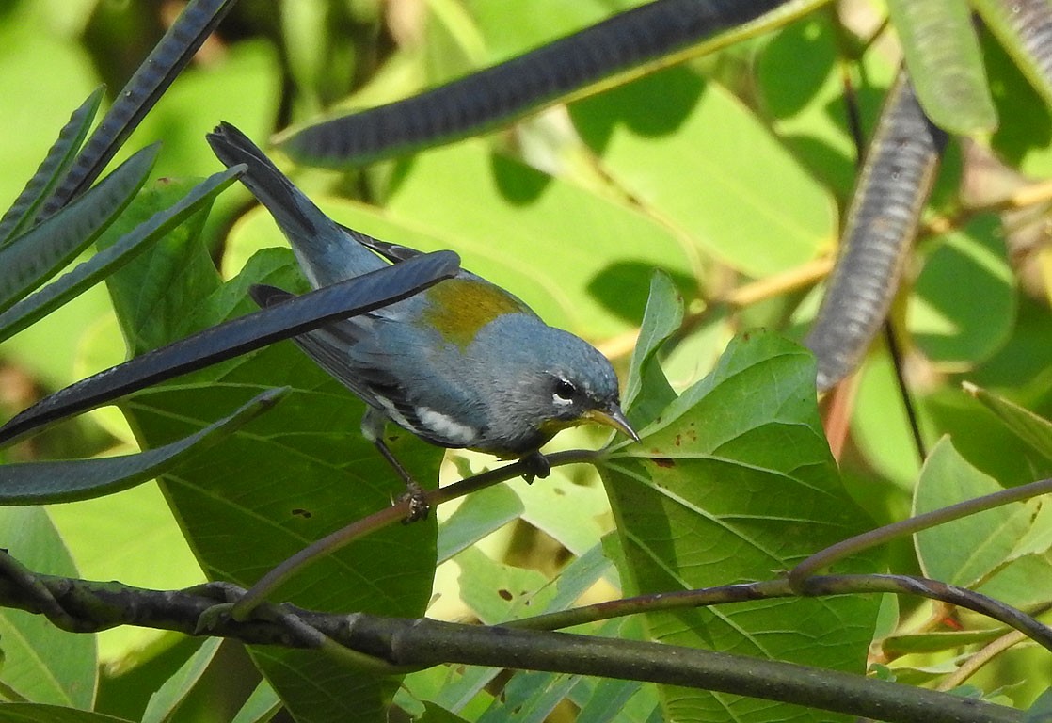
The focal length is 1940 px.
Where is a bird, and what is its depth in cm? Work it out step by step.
Location: (434, 343)
Edge pixels: (206, 138), (639, 438)
Apparent size = sqrt((639 - 206)^2 + (438 - 138)^2) = 527 px
Real size: about 10.8 cm
Depth = focal length * real size / apparent size = 1940 * 10.8 / 527 = 39.8 cm
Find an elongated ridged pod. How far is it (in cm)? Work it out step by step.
Location: (877, 233)
Edge pixels: (827, 389), (902, 70)
Apparent size = sqrt((902 - 827)^2 + (389 - 70)^2) = 328 px
Real size: about 6.8 cm
Depth = focal length * real size / apparent size = 1940 * 6.8 / 328 = 40.2 cm
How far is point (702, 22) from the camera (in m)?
0.35
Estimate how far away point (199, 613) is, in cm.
27.7
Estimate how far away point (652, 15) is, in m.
0.35
